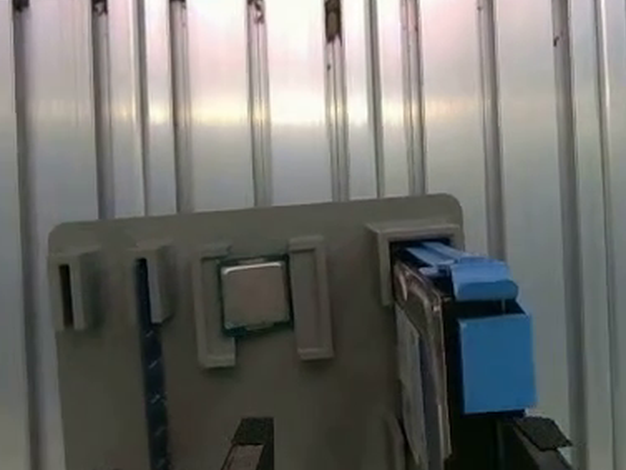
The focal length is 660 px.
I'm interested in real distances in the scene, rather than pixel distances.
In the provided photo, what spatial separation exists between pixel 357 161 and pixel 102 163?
0.433 ft

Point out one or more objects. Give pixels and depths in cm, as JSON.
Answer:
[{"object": "disk", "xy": [424, 346], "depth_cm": 21.3}, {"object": "small square processor chip", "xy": [254, 293], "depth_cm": 32.5}]

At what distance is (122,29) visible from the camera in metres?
0.337

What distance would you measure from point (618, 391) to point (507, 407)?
0.198 metres

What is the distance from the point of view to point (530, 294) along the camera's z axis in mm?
342

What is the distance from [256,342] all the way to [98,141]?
131mm

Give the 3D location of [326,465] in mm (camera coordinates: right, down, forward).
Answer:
(7, 116, 340)

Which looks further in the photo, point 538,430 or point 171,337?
point 171,337

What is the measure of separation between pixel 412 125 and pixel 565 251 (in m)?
0.105

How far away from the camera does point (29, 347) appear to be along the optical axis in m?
0.348

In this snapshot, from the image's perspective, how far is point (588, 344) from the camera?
343mm

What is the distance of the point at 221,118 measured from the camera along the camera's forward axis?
1.113ft

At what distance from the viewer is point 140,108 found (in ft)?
1.120

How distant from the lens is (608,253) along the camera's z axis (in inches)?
13.48

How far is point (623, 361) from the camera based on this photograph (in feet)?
1.128

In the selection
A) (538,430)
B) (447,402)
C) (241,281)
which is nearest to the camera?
(538,430)

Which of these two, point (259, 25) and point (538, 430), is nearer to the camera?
point (538, 430)

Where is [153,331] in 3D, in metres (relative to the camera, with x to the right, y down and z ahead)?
(-0.076, 0.046, 0.326)
